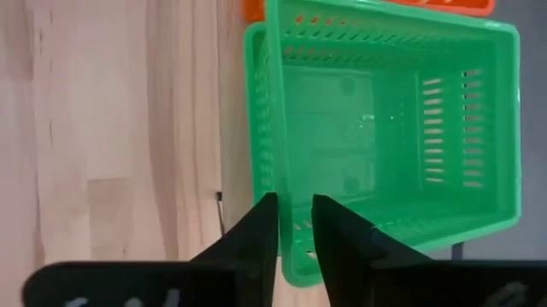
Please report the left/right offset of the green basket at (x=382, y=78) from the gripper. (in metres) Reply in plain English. To be in line with the green basket at (x=382, y=78), the fingertips should slide 0.073 metres to the right.
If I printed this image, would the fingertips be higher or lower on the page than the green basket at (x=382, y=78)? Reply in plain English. The fingertips are lower in the image.
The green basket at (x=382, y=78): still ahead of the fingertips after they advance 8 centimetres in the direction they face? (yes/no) Yes.
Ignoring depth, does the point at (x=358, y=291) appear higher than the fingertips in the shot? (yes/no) No.
